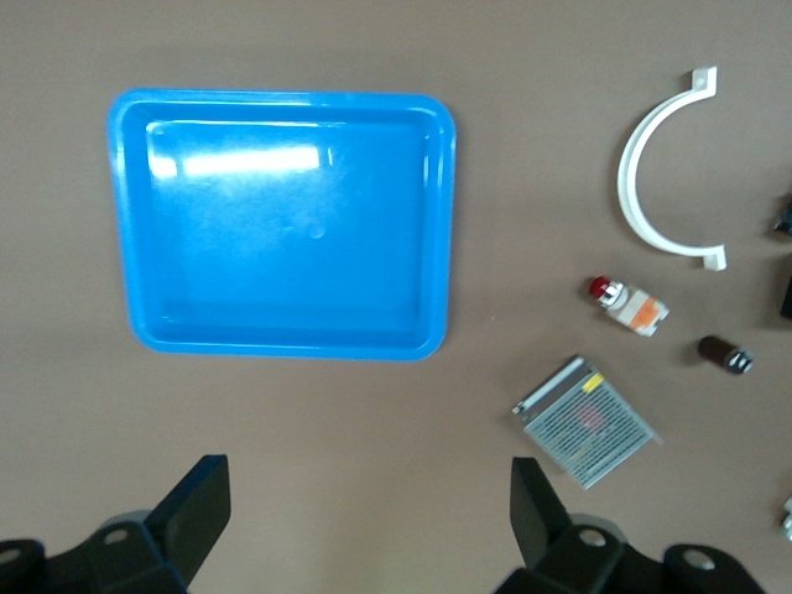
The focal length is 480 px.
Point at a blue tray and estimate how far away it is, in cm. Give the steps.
Position in the image: (285, 217)
Endpoints: (119, 220), (449, 228)
Size in pixels = sqrt((449 - 119)^2 + (228 - 220)^2) = 330 px
Real size ≈ 33.4 cm
Distance from the camera = focal length * real size / size in pixels = 480 * 33.4 / 330 = 48.6 cm
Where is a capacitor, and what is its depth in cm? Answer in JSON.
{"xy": [727, 355], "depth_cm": 49.6}
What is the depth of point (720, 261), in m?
0.49
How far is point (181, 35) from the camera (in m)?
0.46
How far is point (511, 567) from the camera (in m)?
0.61
